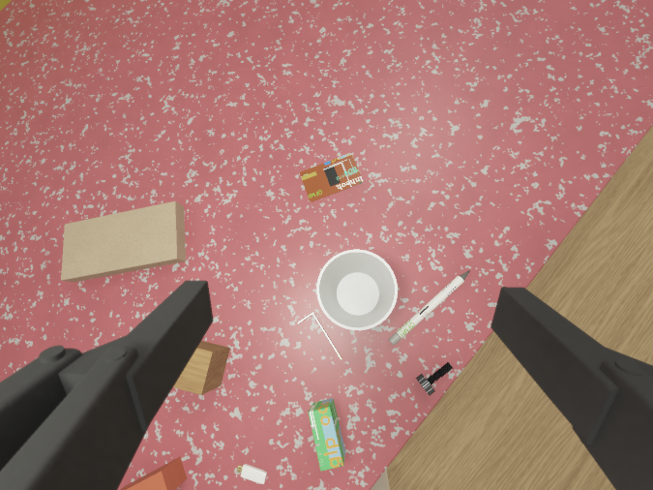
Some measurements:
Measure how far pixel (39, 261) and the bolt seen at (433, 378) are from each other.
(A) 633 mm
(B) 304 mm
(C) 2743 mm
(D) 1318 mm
A
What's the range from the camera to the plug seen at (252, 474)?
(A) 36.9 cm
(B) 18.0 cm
A
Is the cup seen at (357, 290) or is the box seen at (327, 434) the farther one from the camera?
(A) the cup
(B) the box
A
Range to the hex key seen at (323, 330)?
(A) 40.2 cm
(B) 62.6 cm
A
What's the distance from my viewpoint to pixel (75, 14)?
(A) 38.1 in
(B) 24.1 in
B
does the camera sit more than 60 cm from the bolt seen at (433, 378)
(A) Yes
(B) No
B
